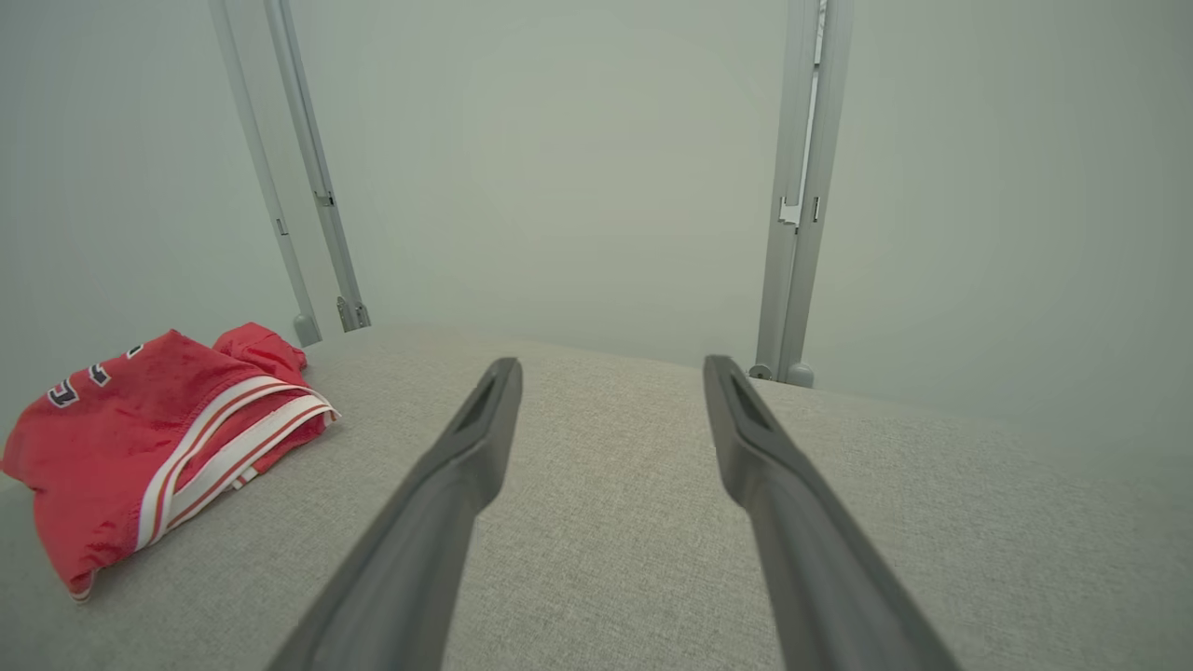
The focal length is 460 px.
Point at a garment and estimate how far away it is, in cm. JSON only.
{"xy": [171, 420], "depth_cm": 33.0}
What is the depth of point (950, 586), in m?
0.235
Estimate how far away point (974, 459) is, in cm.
33.2
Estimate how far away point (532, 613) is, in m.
0.237
